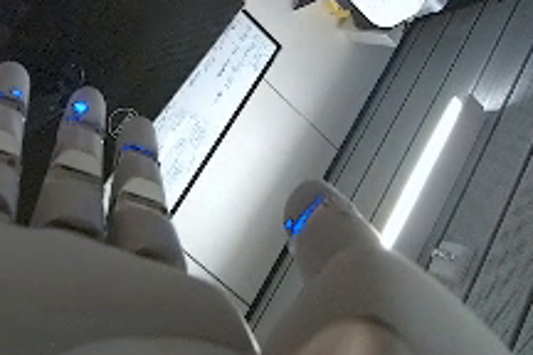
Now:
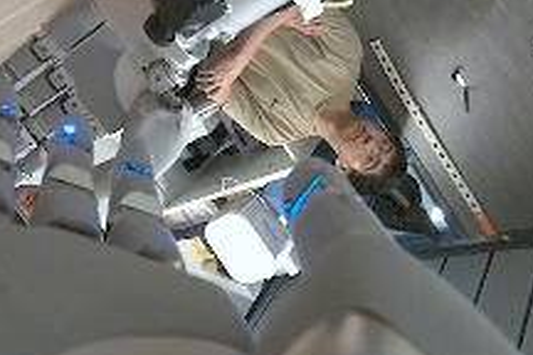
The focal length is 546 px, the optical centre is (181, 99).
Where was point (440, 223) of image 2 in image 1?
out of view
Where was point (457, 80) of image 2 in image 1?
out of view
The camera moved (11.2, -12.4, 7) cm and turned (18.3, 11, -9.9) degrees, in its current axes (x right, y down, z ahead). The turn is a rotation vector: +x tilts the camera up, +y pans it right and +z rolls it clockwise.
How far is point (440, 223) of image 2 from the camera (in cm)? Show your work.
Match in image 1: out of view, so can't triangulate
Estimated depth ≈ 214.0 cm
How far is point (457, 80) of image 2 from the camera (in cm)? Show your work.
Match in image 1: out of view, so can't triangulate
Estimated depth ≈ 184.4 cm
